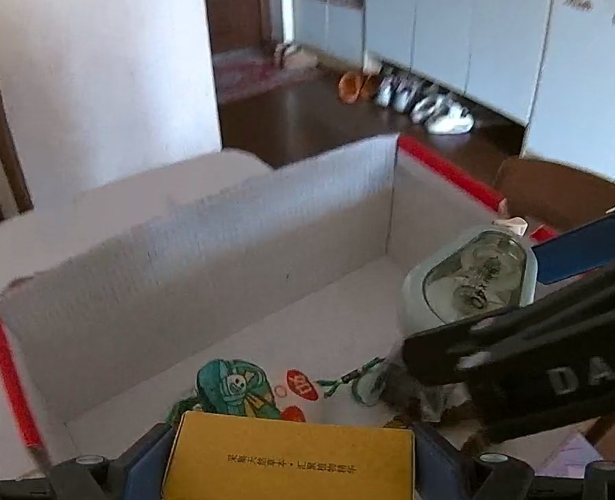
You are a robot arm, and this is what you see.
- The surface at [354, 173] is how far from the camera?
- 342 millimetres.
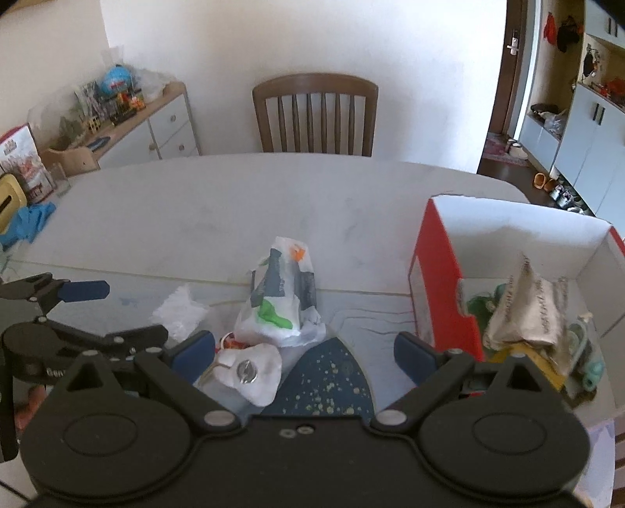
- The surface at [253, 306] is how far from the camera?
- 264 millimetres.
